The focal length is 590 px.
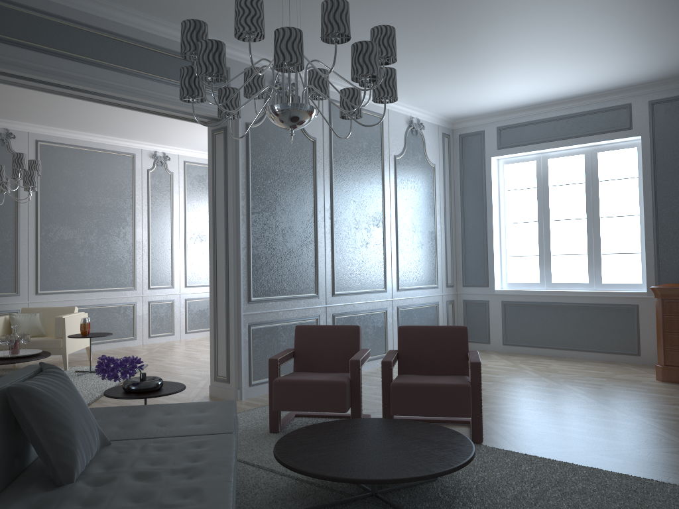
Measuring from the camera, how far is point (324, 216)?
537 centimetres

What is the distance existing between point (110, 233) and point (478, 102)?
4.86m

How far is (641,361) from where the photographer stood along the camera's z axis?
19.0ft

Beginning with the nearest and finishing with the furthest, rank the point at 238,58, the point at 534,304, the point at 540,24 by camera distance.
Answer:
the point at 540,24 < the point at 238,58 < the point at 534,304

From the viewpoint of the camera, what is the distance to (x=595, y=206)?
6.24 metres

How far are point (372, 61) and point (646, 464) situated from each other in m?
2.40

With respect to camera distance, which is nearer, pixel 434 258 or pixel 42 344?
pixel 42 344

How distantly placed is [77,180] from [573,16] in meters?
5.92

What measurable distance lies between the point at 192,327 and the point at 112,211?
6.65 ft

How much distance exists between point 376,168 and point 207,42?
3.78 meters

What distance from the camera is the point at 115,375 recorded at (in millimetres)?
2870

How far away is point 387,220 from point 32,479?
15.1 feet

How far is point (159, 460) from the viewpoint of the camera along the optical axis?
2.03m

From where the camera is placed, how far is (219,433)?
2.35 metres

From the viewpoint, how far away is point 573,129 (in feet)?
20.5

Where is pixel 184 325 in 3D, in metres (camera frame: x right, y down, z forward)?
(-2.23, 1.17, 8.44)

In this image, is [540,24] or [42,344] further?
[42,344]

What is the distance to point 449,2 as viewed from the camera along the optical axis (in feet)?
12.7

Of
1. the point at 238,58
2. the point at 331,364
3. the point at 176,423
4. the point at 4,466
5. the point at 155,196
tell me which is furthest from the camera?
the point at 155,196

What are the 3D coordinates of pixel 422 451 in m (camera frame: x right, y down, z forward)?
(0.35, 0.87, 2.48)

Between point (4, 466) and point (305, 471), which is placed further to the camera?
point (305, 471)

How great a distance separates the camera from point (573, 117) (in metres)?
6.25

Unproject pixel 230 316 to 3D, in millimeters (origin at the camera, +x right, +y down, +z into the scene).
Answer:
(-850, 563, 4583)
